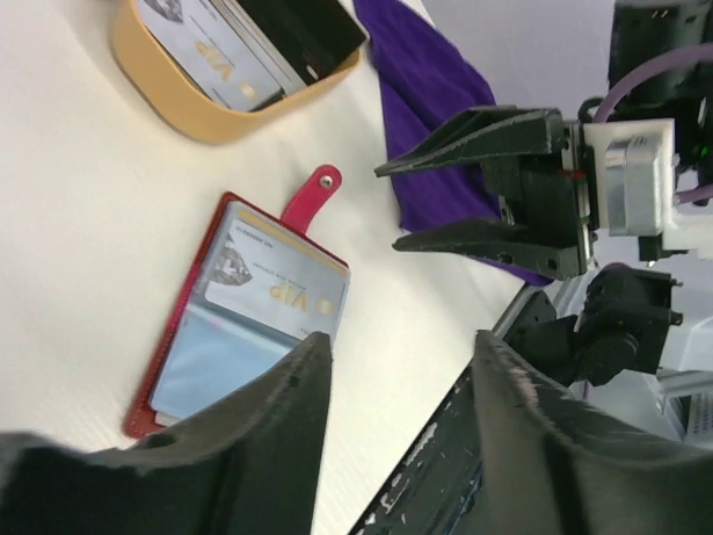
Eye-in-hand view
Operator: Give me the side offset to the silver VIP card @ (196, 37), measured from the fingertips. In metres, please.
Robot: Left 0.128m.
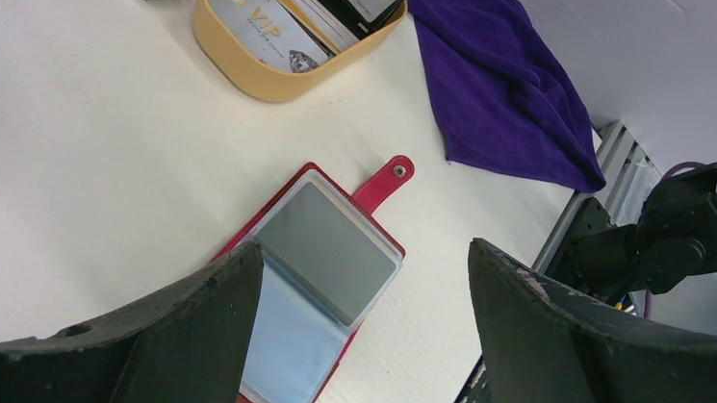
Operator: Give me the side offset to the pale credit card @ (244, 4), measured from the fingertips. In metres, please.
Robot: Left 0.086m.
